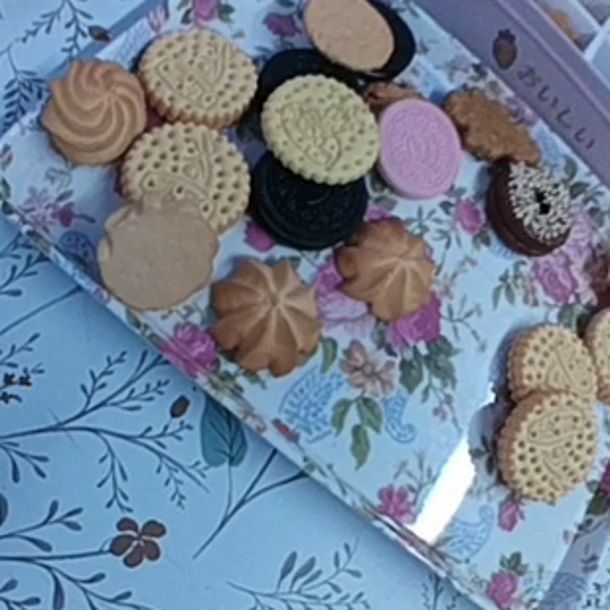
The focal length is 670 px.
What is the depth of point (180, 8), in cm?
25.8
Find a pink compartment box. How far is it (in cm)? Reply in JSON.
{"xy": [565, 0], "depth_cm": 28.7}
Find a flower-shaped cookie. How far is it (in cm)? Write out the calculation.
Position in the image: (385, 263)
Edges: (350, 239), (427, 300)
Apparent span = sqrt((427 - 350)**2 + (300 - 239)**2) = 98 px
Actual span ~ 3.9 cm
Depth = focal length * actual span / apparent span = 670 * 3.9 / 98 = 26.7 cm
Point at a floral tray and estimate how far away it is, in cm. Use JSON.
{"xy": [389, 415], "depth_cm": 25.6}
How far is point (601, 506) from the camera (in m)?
0.273
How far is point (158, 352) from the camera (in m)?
0.221
